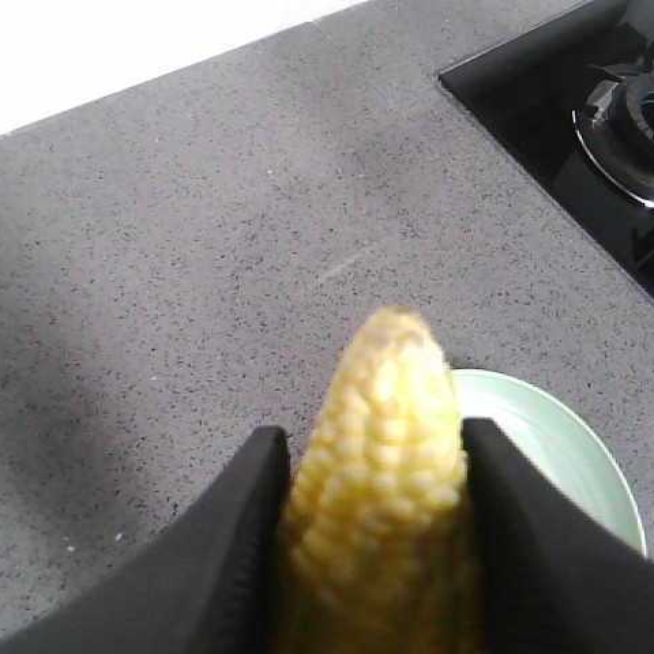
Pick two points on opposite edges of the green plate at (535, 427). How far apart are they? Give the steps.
Real size: about 13.9 cm
Opposite edges: (460, 369), (637, 506)
Size in pixels = sqrt((637 - 460)^2 + (506 - 369)^2) = 224 px
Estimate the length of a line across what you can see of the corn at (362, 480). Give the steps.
Real size: about 2.4 cm
Opposite edges: (294, 480), (465, 480)
Size in pixels = 465 - 294 = 171 px
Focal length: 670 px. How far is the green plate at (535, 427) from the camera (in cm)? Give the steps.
Depth = focal length * real size / size in pixels = 670 * 13.9 / 224 = 41.6 cm
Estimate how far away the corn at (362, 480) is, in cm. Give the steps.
Depth = focal length * real size / size in pixels = 670 * 2.4 / 171 = 9.4 cm
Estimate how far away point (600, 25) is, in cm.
73.3
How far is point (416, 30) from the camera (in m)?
0.656
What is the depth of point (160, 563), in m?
0.074
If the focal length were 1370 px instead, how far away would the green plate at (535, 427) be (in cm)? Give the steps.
Depth = focal length * real size / size in pixels = 1370 * 13.9 / 224 = 85.0 cm
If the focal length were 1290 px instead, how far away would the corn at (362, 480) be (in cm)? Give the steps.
Depth = focal length * real size / size in pixels = 1290 * 2.4 / 171 = 18.1 cm
